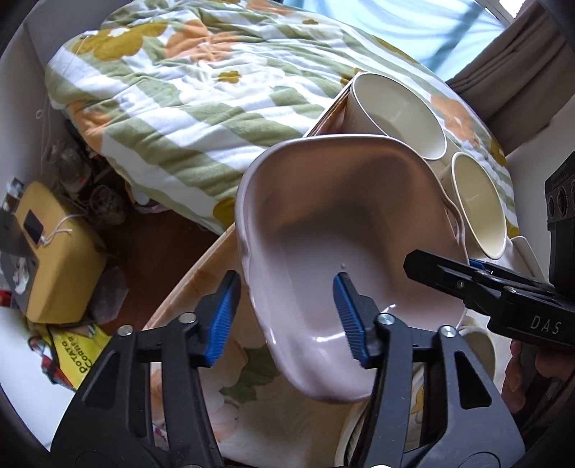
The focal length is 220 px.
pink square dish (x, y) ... [345, 252]
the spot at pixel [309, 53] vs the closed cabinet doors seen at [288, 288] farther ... No closed cabinet doors in this image.
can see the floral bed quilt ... Yep.
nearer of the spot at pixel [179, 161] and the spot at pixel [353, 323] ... The spot at pixel [353, 323].
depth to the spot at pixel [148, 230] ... 83 cm.
